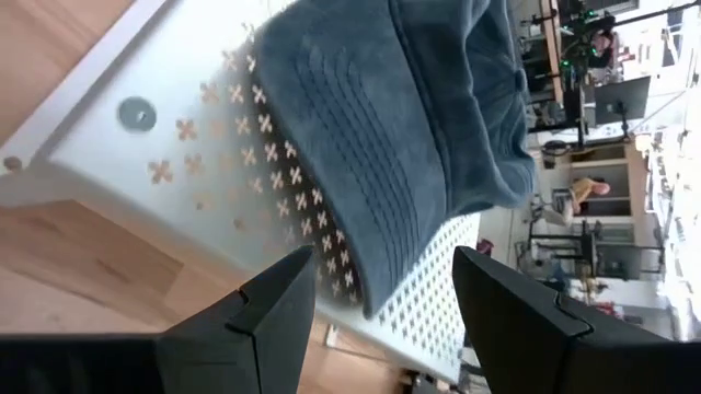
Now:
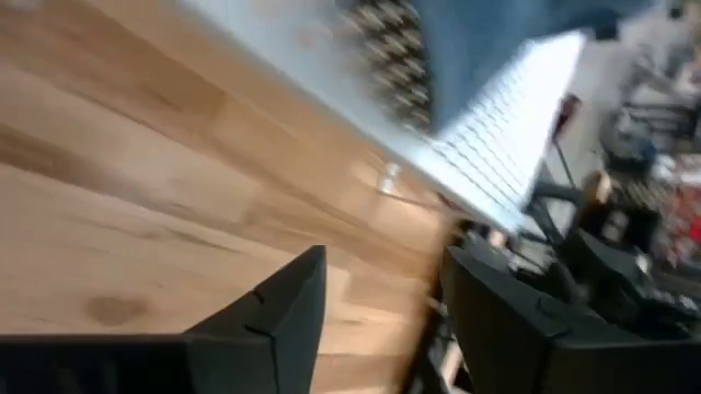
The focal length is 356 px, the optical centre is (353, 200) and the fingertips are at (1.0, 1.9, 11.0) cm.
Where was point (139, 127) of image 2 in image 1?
[80, 300]
